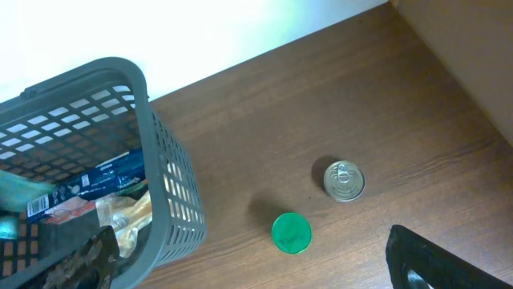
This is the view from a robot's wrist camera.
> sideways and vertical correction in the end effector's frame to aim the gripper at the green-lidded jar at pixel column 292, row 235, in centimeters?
It's 6.2 cm right and 24.2 cm down in the gripper's frame.
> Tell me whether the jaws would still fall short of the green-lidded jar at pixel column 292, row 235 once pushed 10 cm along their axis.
yes
